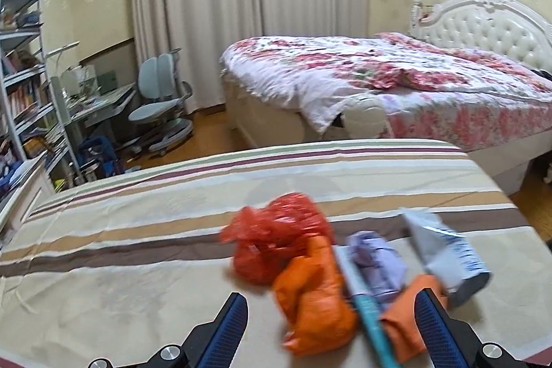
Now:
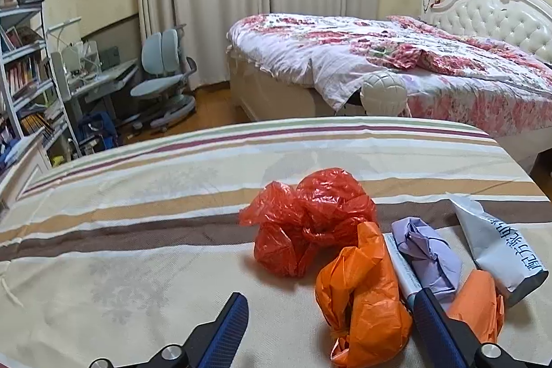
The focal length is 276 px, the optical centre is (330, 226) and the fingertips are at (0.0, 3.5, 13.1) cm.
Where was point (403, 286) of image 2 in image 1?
[349, 288]
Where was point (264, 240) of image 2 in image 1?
[239, 254]
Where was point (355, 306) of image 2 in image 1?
[301, 303]
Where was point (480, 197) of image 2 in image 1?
[440, 209]
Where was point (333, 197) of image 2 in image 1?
[291, 217]
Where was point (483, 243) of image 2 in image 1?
[431, 251]
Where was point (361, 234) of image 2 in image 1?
[312, 246]
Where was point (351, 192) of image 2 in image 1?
[307, 212]
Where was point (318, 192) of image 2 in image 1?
[280, 213]
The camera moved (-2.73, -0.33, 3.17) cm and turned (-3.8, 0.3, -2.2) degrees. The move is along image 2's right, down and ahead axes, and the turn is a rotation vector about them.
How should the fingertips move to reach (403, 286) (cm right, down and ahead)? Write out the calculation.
In image 1: (349, 288)
Lens distortion: small
With the camera's turn undone = (349, 288) rotated by (3.8, -0.3, 2.2) degrees = (345, 270)
Shift in x = 345 - 403 = -58 px
Pixels from centre = 345 - 330 = 15 px
Depth = (focal length × move right - pixels from centre × move ahead) / shift = (276 × (-2.73) - 15 × 3.17) / (-58) = (-753.48 - 47.55) / (-58) = -801.03 / (-58) = 13.8 cm
Right of the camera ≈ 3.8 cm
Down from the camera ≈ 3.2 cm
From the fingertips = (right, down, depth) - fingertips = (3.8, 3.2, 13.8) - (0.0, 3.5, 13.1) = (3.8, -0.3, 0.7) cm
Between the fingers? maybe
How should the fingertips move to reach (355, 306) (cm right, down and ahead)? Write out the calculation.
In image 1: (301, 303)
Lens distortion: small
With the camera's turn undone = (301, 303) rotated by (3.8, -0.3, 2.2) degrees = (297, 282)
Shift in x = 297 - 355 = -58 px
Pixels from centre = 297 - 330 = -33 px
Depth = (focal length × move right - pixels from centre × move ahead) / shift = (276 × (-2.73) - (-33) × 3.17) / (-58) = (-753.48 - (-104.61)) / (-58) = -648.87 / (-58) = 11.2 cm
Right of the camera ≈ 1.0 cm
Down from the camera ≈ 3.4 cm
From the fingertips = (right, down, depth) - fingertips = (1.0, 3.4, 11.2) - (0.0, 3.5, 13.1) = (1.0, -0.1, -1.9) cm
Between the fingers? yes
